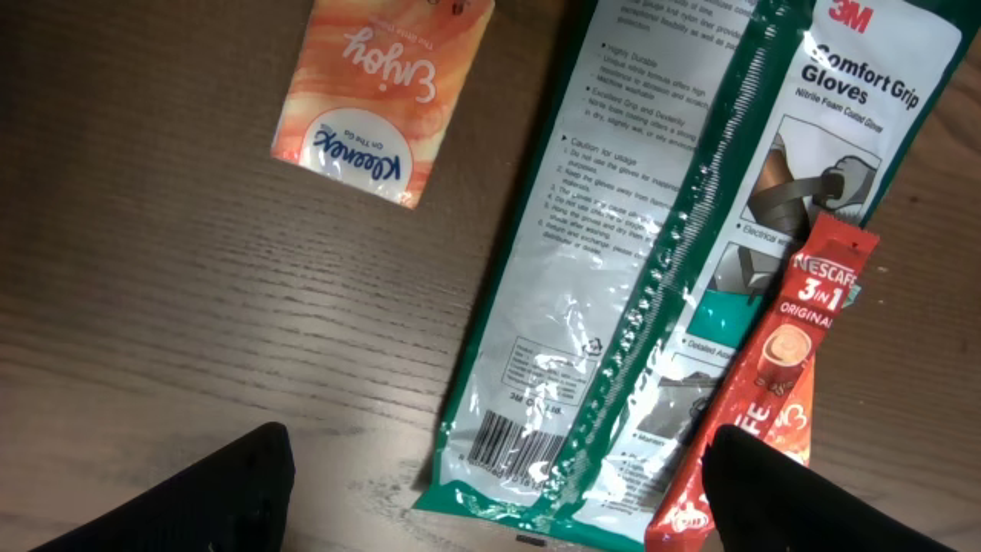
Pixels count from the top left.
Under 20 centimetres from my fingertips to the teal packet?
yes
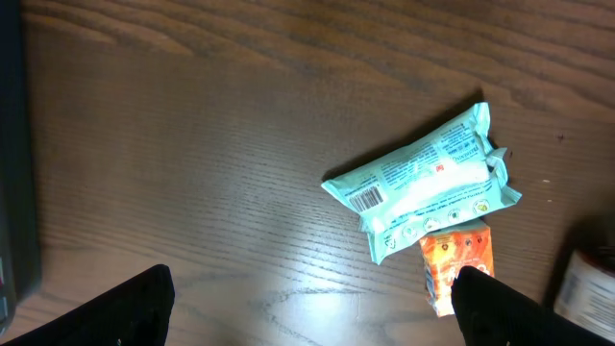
Under 12 centimetres from my fingertips to the green packet?
no
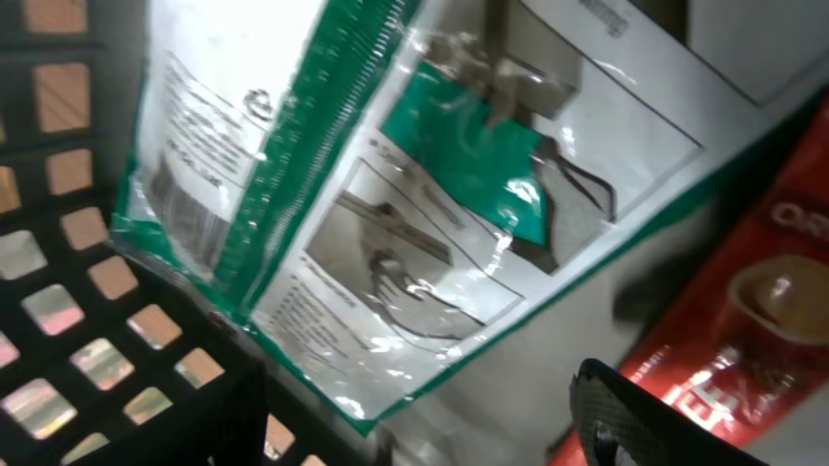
Under 16 centimetres from my fingertips to the packet at (729,360)?
yes
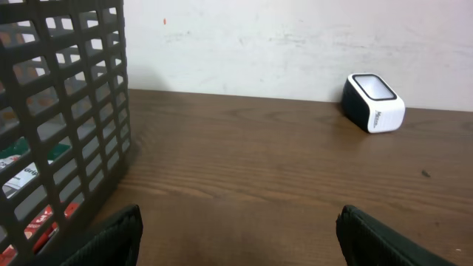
Under 30 centimetres from my fingertips to the basket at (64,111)?
yes
